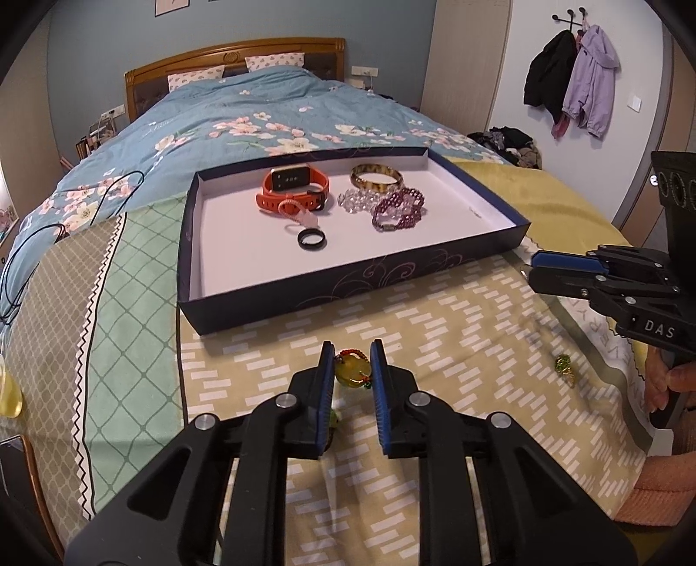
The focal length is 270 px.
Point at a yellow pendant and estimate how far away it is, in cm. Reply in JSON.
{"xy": [353, 375], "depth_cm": 11.8}
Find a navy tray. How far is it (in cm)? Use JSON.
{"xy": [305, 301], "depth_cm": 16.2}
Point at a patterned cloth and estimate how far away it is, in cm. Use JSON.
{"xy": [457, 331], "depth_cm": 16.5}
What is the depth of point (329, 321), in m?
0.163
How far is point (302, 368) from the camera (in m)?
0.140
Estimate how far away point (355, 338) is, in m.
0.157
